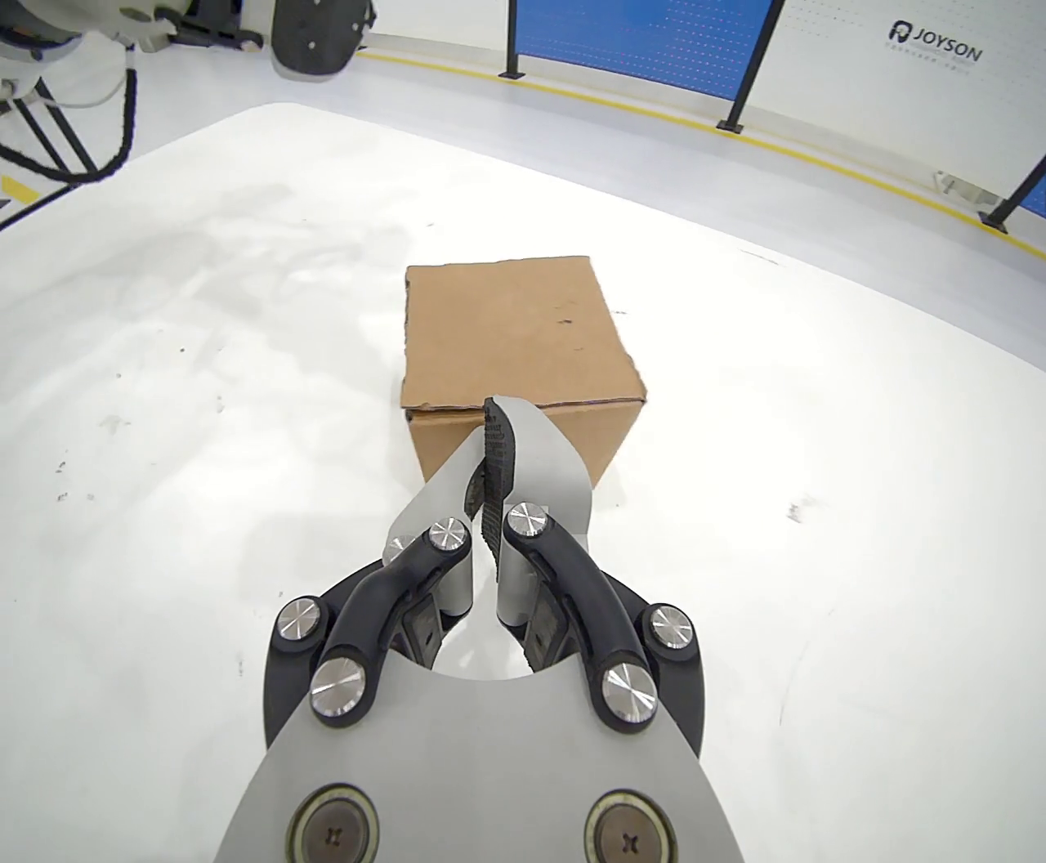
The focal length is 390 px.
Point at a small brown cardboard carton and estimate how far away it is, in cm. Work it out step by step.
Position in the image: (516, 334)
Endpoints: (406, 364), (639, 372)
Apparent span = sqrt((639 - 406)^2 + (372 - 364)^2) = 233 px
Physical span ≈ 8.1 cm
Depth = focal length * physical span / apparent span = 390 * 8.1 / 233 = 13.6 cm
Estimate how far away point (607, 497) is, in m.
0.196
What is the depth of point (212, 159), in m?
0.409
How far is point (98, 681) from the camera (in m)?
0.157
